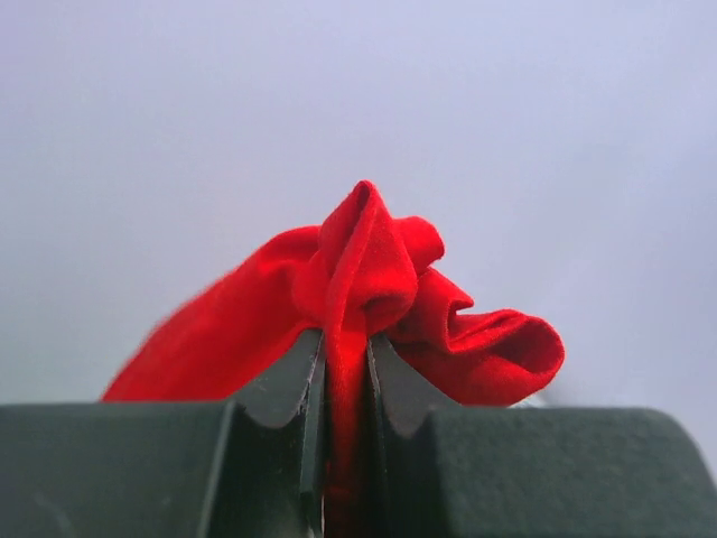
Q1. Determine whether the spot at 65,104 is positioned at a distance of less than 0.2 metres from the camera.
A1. No.

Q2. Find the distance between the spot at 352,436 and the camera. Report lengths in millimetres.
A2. 102 millimetres or so.

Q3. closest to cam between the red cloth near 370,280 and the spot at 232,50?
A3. It's the red cloth near 370,280.

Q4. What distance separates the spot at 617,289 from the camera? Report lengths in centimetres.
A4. 64.6 centimetres, roughly.

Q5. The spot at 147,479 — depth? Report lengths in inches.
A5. About 1.2 inches.

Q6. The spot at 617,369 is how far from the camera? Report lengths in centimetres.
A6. Maybe 67.4 centimetres.

